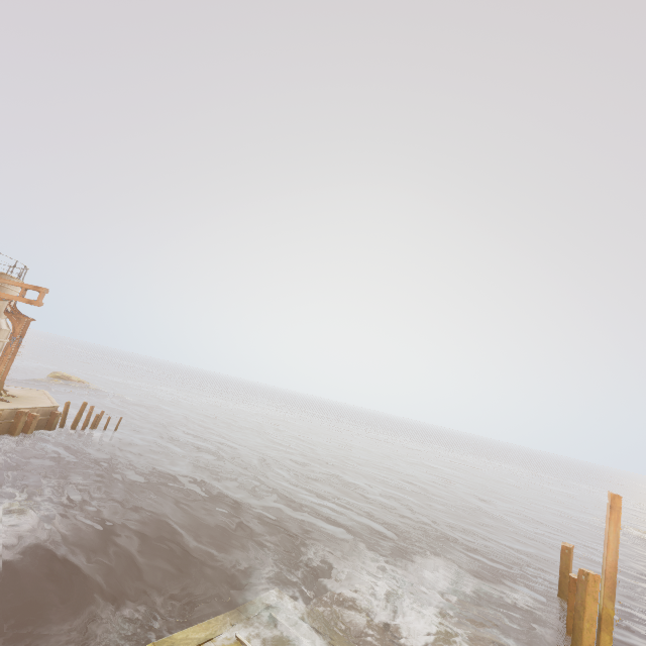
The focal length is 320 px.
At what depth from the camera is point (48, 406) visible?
20188 mm

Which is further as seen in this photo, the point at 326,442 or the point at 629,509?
the point at 629,509

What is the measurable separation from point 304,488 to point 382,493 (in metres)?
8.16

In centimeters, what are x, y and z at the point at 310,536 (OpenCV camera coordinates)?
(-64, 1087, 1645)

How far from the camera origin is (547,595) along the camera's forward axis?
1625 cm

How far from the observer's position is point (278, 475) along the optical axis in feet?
85.6

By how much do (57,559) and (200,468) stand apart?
13.4m

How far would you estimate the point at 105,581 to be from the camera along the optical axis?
32.5 feet

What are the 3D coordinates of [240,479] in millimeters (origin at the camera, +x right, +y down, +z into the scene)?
(-5810, 11085, 22812)

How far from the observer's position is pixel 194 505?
55.3ft

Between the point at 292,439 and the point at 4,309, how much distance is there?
35673mm

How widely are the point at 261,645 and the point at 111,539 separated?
301 inches

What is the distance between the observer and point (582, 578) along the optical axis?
32.9 ft

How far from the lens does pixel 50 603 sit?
337 inches

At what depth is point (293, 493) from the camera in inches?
893

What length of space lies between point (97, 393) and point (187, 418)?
1214 centimetres

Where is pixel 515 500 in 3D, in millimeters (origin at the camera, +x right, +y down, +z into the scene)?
(24296, 22383, 40812)

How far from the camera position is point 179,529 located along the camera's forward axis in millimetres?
14062

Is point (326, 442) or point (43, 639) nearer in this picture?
point (43, 639)

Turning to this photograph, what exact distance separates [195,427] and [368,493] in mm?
21914

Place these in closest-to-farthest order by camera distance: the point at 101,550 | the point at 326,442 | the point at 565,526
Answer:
the point at 101,550 < the point at 565,526 < the point at 326,442

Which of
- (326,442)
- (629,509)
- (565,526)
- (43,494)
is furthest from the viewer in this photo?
(629,509)

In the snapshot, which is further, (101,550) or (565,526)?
(565,526)
